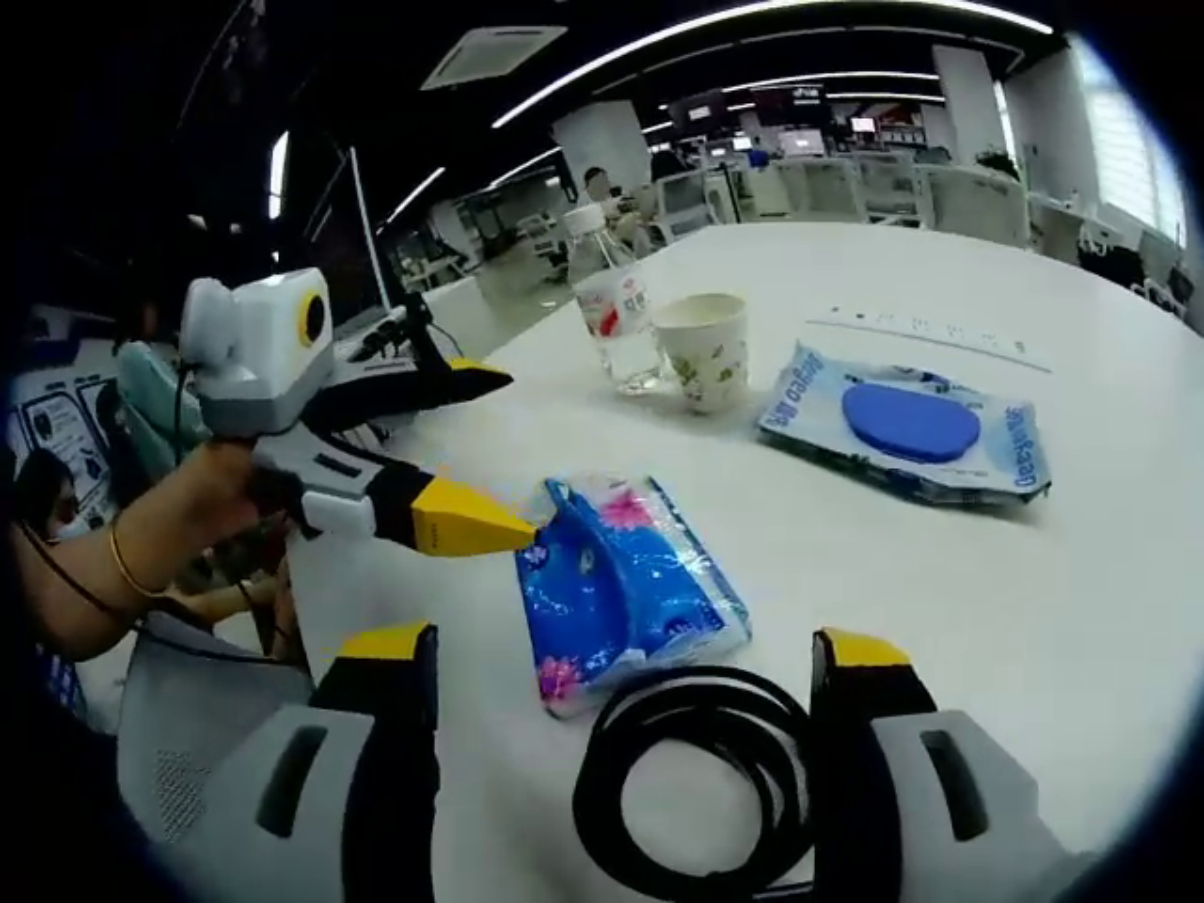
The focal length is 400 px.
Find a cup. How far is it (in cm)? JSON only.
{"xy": [700, 328], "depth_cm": 25.7}
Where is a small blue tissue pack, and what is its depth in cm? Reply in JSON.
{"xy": [625, 593], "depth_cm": 18.4}
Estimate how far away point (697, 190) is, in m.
2.34
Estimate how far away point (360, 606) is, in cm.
26.7
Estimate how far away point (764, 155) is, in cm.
378.7
